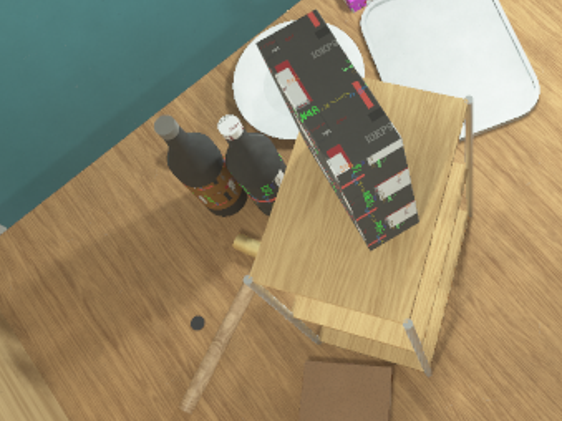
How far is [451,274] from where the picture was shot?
1.258m

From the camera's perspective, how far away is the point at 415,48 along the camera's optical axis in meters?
1.399

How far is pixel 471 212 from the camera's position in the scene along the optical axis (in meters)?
1.270

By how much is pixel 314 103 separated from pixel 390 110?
0.259 metres

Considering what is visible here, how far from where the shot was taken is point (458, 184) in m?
1.080

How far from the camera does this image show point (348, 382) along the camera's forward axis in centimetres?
123.5

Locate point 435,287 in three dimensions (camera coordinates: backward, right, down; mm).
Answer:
(-1046, 200, 100)

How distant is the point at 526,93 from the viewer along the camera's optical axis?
1.329 metres

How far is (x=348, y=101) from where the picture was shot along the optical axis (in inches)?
25.95

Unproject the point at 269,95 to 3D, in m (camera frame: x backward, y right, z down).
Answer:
(-1.432, -0.020, -0.204)

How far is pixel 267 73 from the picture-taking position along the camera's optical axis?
1.446m

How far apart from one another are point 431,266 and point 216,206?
41.5cm

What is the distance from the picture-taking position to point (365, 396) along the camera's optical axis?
1223 millimetres

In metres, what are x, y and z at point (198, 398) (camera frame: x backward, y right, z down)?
(-1.283, -0.124, 0.286)
